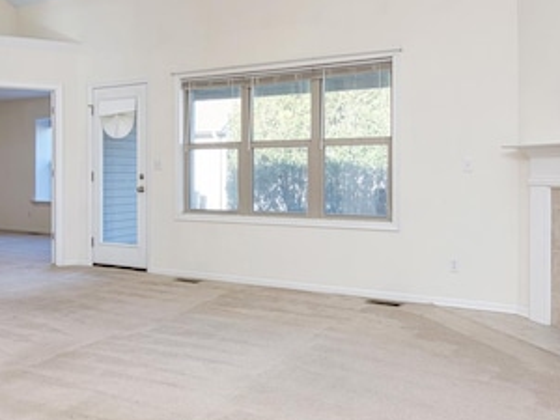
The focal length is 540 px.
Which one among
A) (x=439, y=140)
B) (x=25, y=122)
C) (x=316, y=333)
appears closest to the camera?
(x=316, y=333)

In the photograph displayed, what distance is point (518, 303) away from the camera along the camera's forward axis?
15.1 ft

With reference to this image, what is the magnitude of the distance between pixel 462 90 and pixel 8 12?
6023 millimetres

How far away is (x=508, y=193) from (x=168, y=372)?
311cm

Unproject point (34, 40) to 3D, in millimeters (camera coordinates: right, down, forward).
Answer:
(-3030, -2100, 6525)

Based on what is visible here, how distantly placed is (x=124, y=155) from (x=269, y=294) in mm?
2637

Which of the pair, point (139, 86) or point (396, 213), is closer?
point (396, 213)

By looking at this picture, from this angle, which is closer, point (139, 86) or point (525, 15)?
point (525, 15)

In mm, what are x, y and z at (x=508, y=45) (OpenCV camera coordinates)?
(1894, -1370, 4495)

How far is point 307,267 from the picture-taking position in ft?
18.0

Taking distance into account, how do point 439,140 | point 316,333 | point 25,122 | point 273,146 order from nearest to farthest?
1. point 316,333
2. point 439,140
3. point 273,146
4. point 25,122

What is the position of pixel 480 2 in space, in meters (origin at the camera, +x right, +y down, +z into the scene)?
(1.69, -1.76, 4.56)

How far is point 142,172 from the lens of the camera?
6.37 m

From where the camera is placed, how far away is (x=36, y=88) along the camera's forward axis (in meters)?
6.61

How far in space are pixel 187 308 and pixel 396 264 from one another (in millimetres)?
1941

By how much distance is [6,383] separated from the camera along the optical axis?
2989 millimetres

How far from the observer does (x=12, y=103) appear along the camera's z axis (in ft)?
34.6

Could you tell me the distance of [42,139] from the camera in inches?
406

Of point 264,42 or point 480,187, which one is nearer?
point 480,187

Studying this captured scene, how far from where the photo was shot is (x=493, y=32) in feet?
14.9

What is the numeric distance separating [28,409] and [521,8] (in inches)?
176

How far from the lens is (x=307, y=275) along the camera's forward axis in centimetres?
548

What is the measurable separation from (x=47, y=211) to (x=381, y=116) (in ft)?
24.7
